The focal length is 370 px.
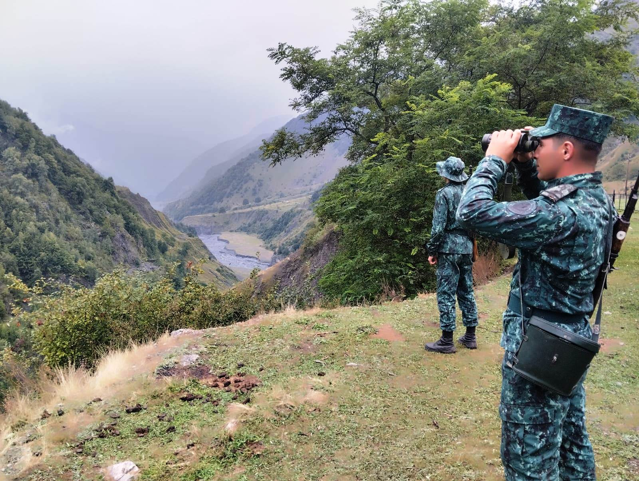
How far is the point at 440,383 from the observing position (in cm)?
443

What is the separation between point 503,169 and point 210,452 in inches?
133

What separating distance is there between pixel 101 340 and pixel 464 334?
21.1 ft

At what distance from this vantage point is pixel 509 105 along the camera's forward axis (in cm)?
1339

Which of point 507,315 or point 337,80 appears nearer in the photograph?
point 507,315

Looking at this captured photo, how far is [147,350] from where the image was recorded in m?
5.54

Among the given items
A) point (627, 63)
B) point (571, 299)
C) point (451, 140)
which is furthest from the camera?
point (627, 63)

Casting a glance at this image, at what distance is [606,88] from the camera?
13.0 meters

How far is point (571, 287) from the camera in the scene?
2.07 metres

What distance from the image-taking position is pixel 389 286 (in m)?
10.2

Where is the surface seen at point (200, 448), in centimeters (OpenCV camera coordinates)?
(-111, 193, 342)

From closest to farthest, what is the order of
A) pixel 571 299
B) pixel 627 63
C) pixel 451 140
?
pixel 571 299
pixel 451 140
pixel 627 63

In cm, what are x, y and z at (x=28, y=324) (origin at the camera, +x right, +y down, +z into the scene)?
(-598, 172, 754)

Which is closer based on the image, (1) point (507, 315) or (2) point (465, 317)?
(1) point (507, 315)

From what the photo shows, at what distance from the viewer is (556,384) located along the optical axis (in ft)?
6.47

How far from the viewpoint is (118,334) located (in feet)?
22.5

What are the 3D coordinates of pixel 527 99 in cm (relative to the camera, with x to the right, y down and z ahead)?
(812, -552, 1436)

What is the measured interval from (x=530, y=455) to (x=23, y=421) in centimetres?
481

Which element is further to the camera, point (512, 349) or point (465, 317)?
point (465, 317)

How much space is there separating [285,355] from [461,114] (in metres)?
8.80

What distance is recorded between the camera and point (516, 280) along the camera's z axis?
2.32m

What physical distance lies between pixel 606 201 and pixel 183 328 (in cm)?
658

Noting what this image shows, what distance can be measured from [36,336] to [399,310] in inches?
264
